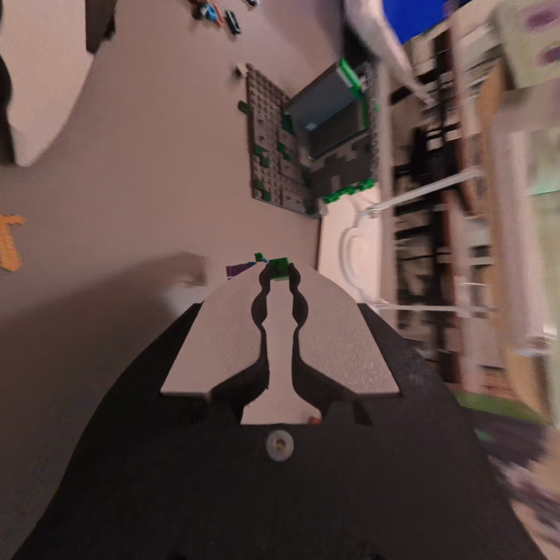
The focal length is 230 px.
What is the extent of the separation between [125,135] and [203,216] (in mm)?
63

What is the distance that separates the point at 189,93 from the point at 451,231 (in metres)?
1.513

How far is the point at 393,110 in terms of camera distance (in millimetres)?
2948

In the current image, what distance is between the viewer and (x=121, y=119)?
141 mm

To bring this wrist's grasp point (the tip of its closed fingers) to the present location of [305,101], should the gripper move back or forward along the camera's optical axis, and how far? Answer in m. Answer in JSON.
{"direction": "forward", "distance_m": 0.084}

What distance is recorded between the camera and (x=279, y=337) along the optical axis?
219mm

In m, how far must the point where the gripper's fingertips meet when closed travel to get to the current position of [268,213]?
0.096

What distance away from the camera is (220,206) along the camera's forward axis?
7.28 inches

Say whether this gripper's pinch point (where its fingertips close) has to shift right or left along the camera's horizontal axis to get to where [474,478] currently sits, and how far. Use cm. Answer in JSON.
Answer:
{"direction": "right", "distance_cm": 4.0}

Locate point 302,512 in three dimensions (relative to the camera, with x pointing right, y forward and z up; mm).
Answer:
(4, 41, -40)

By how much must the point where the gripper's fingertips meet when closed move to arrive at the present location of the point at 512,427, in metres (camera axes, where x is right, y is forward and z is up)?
(0.269, 0.128, -0.179)

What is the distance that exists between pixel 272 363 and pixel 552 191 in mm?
275

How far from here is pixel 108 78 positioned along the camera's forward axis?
13.8cm

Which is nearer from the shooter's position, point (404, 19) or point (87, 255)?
point (87, 255)

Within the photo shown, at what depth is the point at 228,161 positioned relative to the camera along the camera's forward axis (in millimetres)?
194

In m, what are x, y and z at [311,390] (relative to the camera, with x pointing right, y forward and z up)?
(0.009, 0.071, -0.034)

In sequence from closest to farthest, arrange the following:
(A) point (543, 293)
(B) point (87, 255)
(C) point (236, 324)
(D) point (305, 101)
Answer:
(C) point (236, 324)
(B) point (87, 255)
(A) point (543, 293)
(D) point (305, 101)

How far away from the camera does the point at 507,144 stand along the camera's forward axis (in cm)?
19.7

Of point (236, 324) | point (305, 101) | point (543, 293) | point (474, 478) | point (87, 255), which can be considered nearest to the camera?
point (474, 478)

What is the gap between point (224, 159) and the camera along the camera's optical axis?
19.2 centimetres

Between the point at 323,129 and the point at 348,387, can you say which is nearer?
the point at 348,387

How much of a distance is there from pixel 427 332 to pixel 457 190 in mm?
2211

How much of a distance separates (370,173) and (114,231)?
209mm

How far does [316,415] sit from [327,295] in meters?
0.203

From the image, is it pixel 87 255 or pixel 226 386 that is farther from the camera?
pixel 87 255

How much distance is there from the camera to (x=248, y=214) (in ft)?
0.672

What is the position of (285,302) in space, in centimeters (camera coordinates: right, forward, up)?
(0.6, 22.9, -2.2)
